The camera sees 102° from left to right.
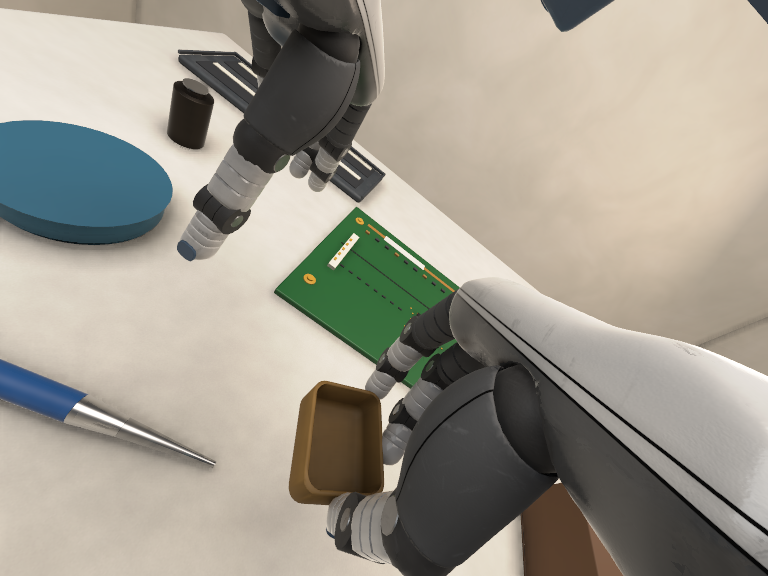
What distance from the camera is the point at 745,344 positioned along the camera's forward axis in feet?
5.868

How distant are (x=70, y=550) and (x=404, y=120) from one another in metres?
1.909

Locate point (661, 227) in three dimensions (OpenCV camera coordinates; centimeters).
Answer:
(148.7, -32.4, 168.2)

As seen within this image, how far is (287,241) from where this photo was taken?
1.883 ft

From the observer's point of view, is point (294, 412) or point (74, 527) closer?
point (74, 527)

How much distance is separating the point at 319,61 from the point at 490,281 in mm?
137

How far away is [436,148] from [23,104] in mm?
1643

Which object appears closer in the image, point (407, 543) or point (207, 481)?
point (407, 543)

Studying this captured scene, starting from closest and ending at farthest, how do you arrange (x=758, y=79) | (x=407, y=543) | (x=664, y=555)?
(x=664, y=555)
(x=407, y=543)
(x=758, y=79)

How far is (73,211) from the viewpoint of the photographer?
0.351 meters

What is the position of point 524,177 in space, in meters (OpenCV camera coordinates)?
(0.775, -0.609, 1.731)

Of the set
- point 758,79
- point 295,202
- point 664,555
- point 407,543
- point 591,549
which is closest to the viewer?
point 664,555

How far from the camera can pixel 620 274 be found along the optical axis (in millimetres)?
1880

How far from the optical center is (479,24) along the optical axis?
4.692 feet

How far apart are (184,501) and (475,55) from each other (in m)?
1.882

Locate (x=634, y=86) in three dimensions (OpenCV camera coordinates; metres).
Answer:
(1.119, -0.900, 1.402)

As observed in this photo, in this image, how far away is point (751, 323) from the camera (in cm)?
182.7

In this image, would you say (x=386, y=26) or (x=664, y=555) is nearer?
(x=664, y=555)

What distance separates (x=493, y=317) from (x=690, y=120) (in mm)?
2009

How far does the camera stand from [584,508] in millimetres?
74

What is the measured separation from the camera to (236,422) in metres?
0.355

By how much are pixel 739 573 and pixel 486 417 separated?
51 mm

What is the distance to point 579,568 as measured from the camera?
1.286 ft
